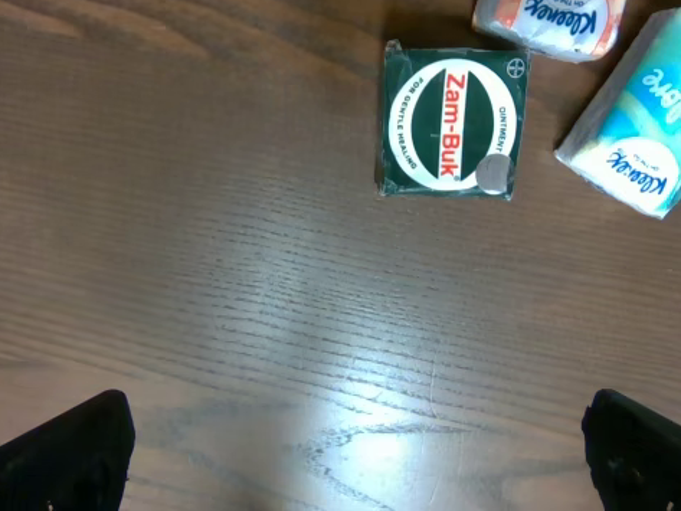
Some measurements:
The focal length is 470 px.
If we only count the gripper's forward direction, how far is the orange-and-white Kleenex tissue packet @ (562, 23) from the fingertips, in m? 0.137 meters
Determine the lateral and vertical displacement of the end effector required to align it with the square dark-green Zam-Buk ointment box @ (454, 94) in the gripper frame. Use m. right 0.043 meters; up 0.046 meters
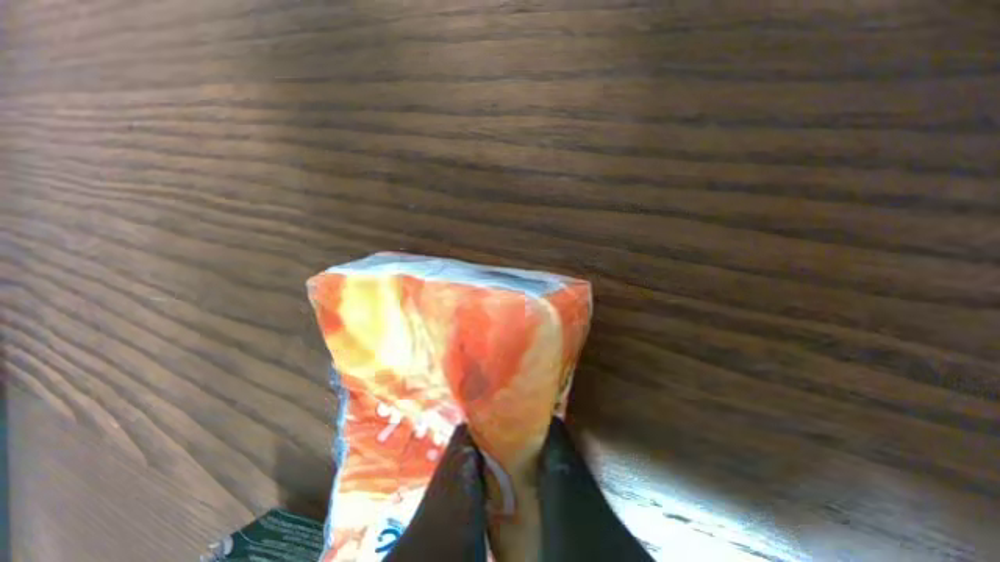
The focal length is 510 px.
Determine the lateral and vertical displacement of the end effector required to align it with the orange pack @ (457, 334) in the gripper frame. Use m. left 0.006 meters; up 0.028 meters
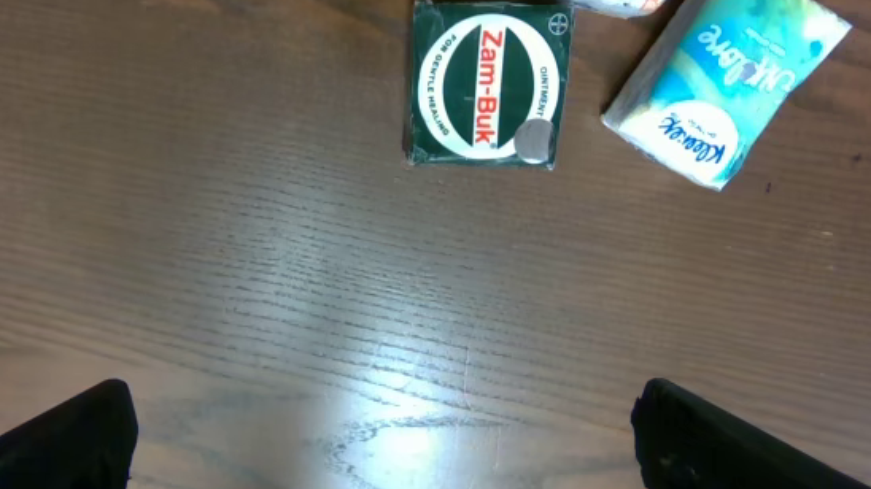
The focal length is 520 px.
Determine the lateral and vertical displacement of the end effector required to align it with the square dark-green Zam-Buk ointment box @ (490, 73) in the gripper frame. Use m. right 0.044 meters; up 0.038 meters
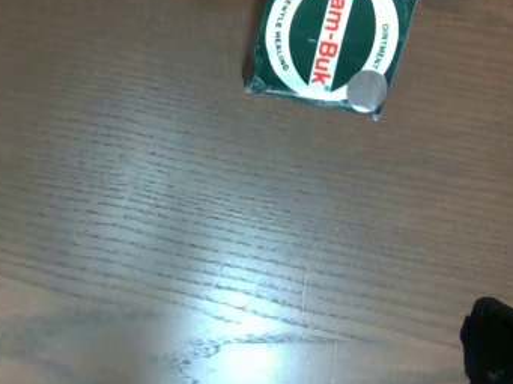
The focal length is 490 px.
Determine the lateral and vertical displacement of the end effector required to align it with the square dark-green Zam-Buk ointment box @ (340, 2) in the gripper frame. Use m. right 0.048 meters; up 0.041 meters
